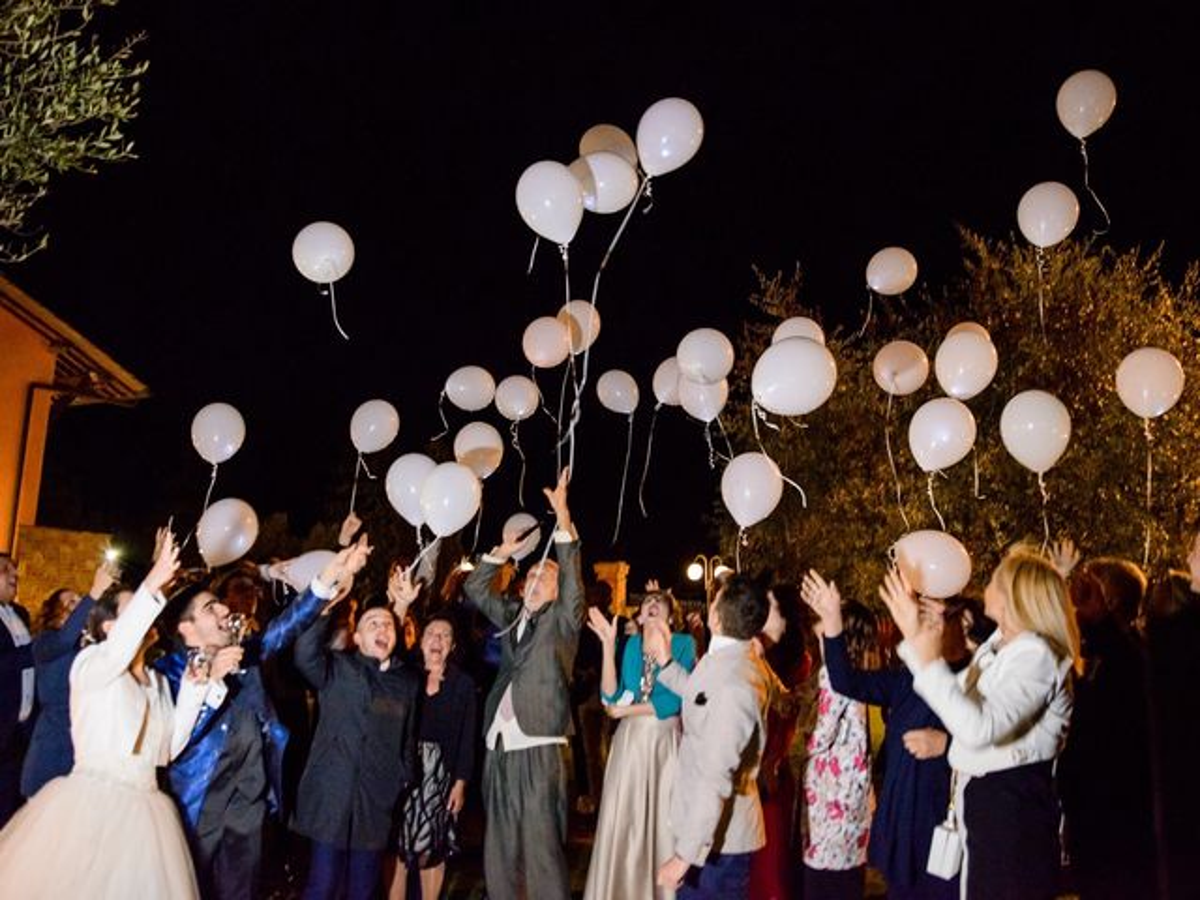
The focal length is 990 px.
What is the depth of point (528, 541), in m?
7.051
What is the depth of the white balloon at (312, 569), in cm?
701.2
